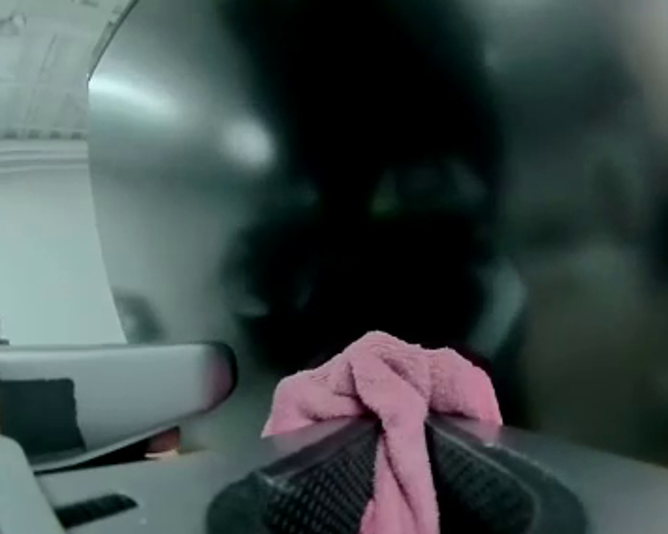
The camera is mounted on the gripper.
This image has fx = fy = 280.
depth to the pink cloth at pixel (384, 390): 10.1cm
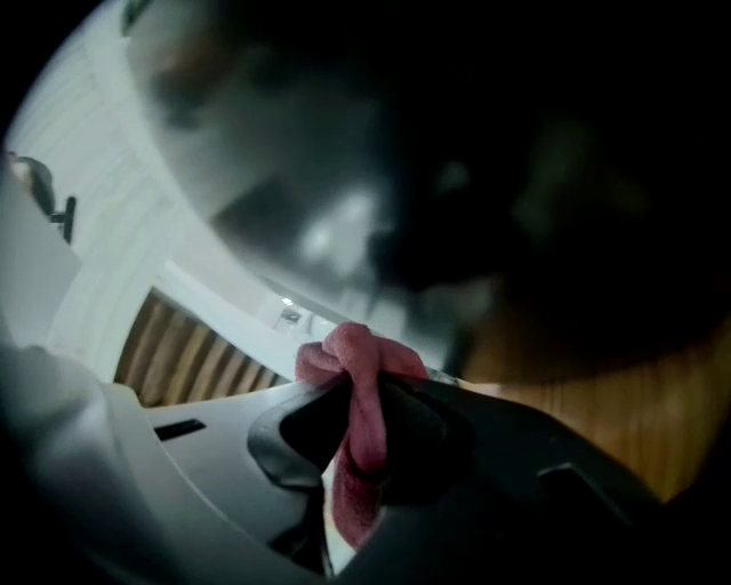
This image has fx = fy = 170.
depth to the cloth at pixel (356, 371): 9.7cm
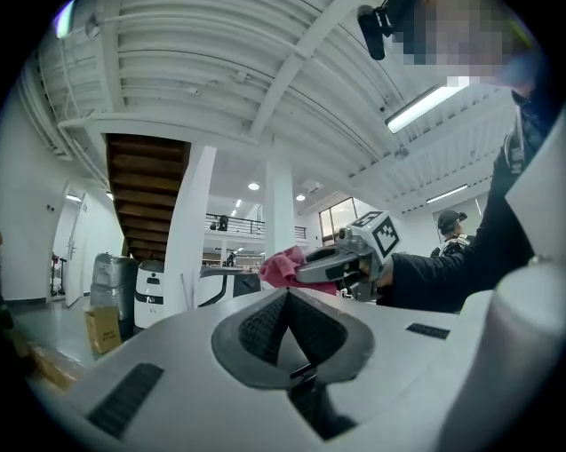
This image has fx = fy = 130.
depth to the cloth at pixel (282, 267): 18.3cm
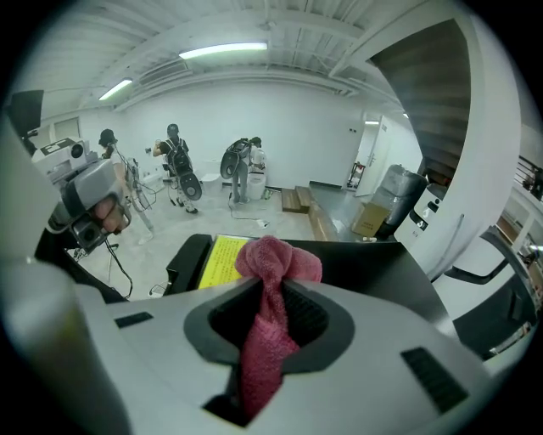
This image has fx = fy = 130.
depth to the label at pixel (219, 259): 14.7cm
